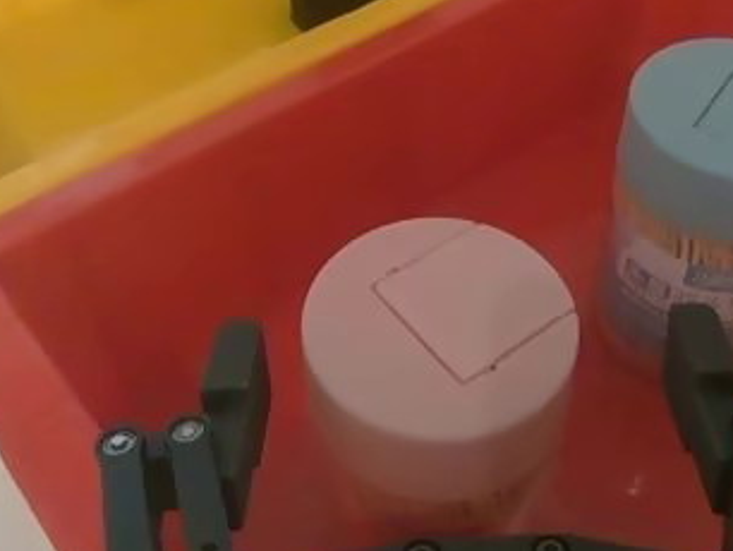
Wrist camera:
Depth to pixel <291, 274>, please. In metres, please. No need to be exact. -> Approx. 0.26 m.
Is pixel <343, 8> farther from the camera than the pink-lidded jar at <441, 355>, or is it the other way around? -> Pixel <343, 8>.
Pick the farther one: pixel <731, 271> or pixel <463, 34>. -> Pixel <463, 34>.
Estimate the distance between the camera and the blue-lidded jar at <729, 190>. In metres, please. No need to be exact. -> Approx. 0.19 m.
